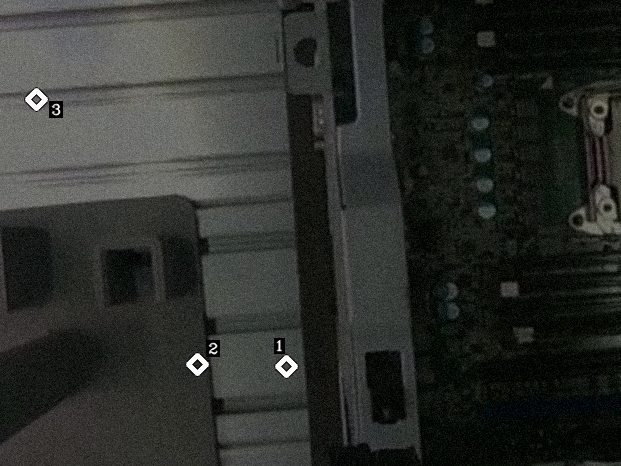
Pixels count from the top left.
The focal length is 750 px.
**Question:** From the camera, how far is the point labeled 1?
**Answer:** about 0.375 m

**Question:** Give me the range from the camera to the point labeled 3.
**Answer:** about 0.373 m

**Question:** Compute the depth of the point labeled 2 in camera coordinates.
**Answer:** about 0.369 m

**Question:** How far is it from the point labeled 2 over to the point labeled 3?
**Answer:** about 0.154 m

